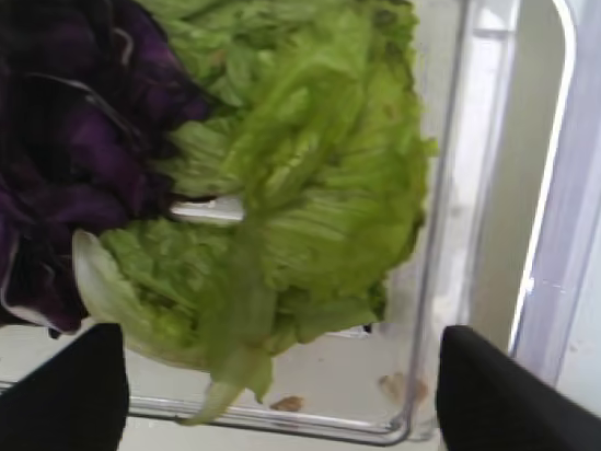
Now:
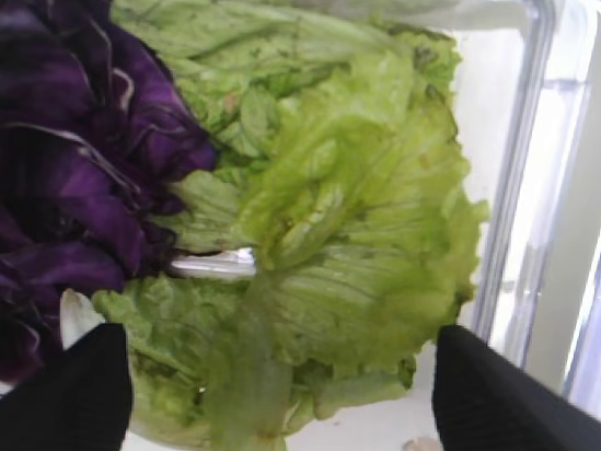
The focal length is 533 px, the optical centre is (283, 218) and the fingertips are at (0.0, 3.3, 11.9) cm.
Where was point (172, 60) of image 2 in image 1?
[166, 21]
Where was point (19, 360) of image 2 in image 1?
[37, 291]
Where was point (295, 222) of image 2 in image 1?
[278, 167]
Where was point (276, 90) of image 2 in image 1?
[256, 45]
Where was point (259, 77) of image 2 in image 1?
[241, 32]
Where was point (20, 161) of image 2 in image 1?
[35, 108]
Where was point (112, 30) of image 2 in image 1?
out of view
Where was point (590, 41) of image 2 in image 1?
out of view
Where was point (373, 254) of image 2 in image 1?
[347, 197]
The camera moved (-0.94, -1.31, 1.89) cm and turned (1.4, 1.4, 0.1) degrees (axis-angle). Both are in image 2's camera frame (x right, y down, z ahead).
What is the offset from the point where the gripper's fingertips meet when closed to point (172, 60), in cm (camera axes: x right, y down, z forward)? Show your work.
In image 1: (166, 21)
Lens distortion: small
Without the rotation = (166, 21) rotated by (-1.4, -1.4, -0.1) degrees = (153, 35)
Disparity in y = 35 − 60 = -25 px
Pixels from centre = 35 − 218 = -183 px
Depth = (focal length × move down − pixels from centre × move ahead) / disparity = (533 × (-1.31) − (-183) × 1.89) / (-25) = (-698.23 − (-345.87)) / (-25) = -352.36 / (-25) = 14.1 cm
Right of the camera = (x − centre x) × depth / focal length = (172 − 283) × 14.1 / 533 = -2.9 cm
Down from the camera = (y − centre y) × depth / focal length = (60 − 218) × 14.1 / 533 = -4.2 cm
From the fingertips = (right, down, depth) − fingertips = (-2.9, -4.2, 14.1) − (0.0, 3.3, 11.9) = (-2.9, -7.5, 2.2) cm
Would closing now pinch that exact spot? no
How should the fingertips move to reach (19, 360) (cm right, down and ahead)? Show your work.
In image 1: (37, 291)
Lens distortion: small
Without the rotation = (37, 291) rotated by (-1.4, -1.4, -0.1) degrees = (20, 306)
Disparity in y = 306 − 360 = -54 px
Pixels from centre = 306 − 218 = 88 px
Depth = (focal length × move down − pixels from centre × move ahead) / disparity = (533 × (-1.31) − 88 × 1.89) / (-54) = (-698.23 − 166.32) / (-54) = -864.55 / (-54) = 16.0 cm
Right of the camera = (x − centre x) × depth / focal length = (19 − 283) × 16.0 / 533 = -7.9 cm
Down from the camera = (y − centre y) × depth / focal length = (360 − 218) × 16.0 / 533 = 4.3 cm
From the fingertips = (right, down, depth) − fingertips = (-7.9, 4.3, 16.0) − (0.0, 3.3, 11.9) = (-7.9, 1.0, 4.1) cm
Would closing now pinch that exact spot? no
